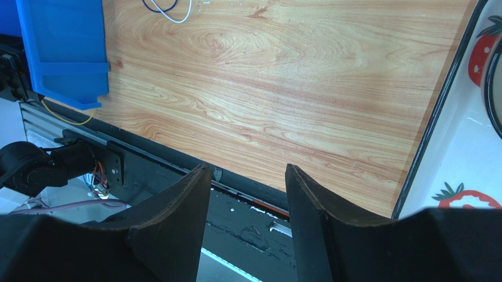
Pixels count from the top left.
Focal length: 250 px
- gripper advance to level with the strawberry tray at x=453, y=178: 0.03 metres
